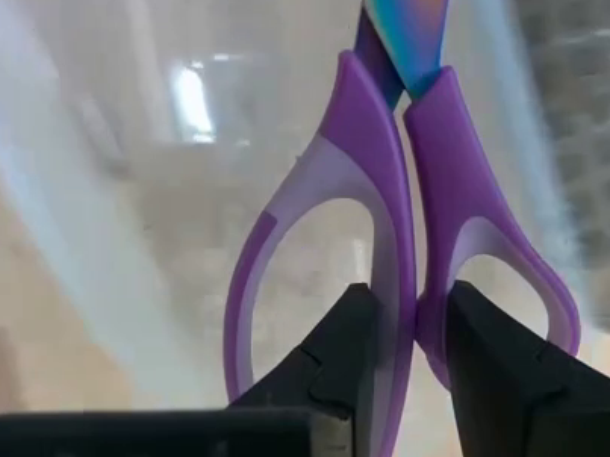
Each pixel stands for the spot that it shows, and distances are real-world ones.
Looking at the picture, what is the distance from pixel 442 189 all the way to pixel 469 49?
10.0 centimetres

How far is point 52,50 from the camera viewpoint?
0.531 ft

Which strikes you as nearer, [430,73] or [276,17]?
[430,73]

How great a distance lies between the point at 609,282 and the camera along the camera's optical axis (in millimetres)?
191

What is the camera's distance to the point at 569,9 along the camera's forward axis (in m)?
0.167

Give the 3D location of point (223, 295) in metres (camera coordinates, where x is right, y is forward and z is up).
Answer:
(-0.028, 0.179, -0.024)

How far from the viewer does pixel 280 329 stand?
18.0 centimetres

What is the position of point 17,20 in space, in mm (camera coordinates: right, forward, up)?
(-85, 160, 62)

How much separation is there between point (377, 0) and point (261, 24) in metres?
0.087

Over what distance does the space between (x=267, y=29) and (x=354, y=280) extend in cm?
9.1

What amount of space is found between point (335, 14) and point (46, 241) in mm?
121

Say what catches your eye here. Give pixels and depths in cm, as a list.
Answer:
- purple-handled scissors [397,183]: 9.1 cm

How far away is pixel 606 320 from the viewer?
0.638 ft

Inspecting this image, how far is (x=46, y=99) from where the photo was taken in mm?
165

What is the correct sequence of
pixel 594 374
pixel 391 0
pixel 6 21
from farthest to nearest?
pixel 6 21 > pixel 391 0 > pixel 594 374

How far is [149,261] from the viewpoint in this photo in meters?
0.176

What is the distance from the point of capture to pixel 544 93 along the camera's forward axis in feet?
0.565

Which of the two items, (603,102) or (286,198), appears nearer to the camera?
(286,198)
